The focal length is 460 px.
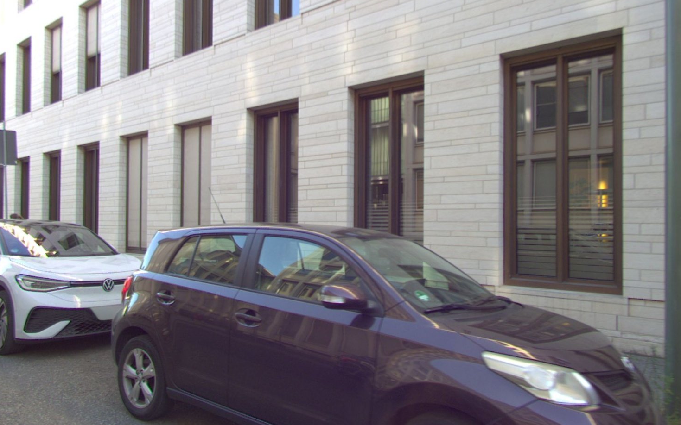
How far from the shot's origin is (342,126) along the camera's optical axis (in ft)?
25.2

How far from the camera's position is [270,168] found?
367 inches

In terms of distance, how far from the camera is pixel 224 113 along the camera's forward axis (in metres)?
9.35

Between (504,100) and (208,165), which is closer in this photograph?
(504,100)

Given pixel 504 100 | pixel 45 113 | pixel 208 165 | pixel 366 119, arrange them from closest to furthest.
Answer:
pixel 504 100, pixel 366 119, pixel 208 165, pixel 45 113

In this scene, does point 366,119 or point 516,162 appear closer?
point 516,162

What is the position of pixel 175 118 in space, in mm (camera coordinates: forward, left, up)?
(10258, 3763, 2078)

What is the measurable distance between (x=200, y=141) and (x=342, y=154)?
407 cm

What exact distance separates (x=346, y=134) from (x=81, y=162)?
31.2 ft

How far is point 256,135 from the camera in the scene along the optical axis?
910 centimetres

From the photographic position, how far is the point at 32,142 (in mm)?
14843

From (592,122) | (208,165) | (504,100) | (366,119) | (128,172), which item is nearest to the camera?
(504,100)

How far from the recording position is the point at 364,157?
7.81 m

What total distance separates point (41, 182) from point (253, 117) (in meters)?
9.68

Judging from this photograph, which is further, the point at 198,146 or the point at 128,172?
the point at 128,172

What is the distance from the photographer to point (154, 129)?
10.7 metres

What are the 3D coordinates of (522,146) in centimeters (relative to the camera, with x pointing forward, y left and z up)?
(655, -245, 88)

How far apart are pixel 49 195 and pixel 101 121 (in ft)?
13.9

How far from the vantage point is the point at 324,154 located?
783 centimetres

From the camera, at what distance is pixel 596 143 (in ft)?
35.0

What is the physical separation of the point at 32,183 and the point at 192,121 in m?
8.56

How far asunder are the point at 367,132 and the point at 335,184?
103 cm

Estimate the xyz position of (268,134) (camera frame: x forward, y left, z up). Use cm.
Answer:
(938, 148, 156)
